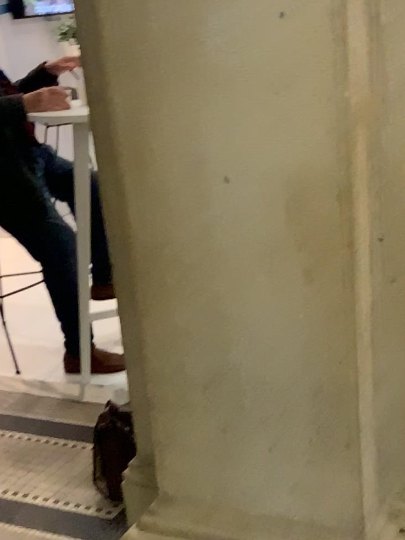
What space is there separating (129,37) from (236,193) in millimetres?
379

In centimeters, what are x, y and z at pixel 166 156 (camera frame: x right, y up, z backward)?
(-7, 24, -186)

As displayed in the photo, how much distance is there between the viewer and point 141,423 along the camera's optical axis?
2.16 metres

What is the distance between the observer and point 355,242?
1.74m

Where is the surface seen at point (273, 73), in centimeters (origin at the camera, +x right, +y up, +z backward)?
(14, 37, -170)

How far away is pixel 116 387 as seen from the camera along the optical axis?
11.5 feet

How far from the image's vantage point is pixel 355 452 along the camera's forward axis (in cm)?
186

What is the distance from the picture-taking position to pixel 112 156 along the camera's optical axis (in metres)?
2.00

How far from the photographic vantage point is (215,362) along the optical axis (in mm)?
1965

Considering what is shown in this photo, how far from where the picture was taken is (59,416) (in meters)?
3.36

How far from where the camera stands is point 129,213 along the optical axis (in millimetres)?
1981

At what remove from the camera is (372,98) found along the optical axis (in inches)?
71.0

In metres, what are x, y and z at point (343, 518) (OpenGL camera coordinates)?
(0.32, -0.56, -1.93)
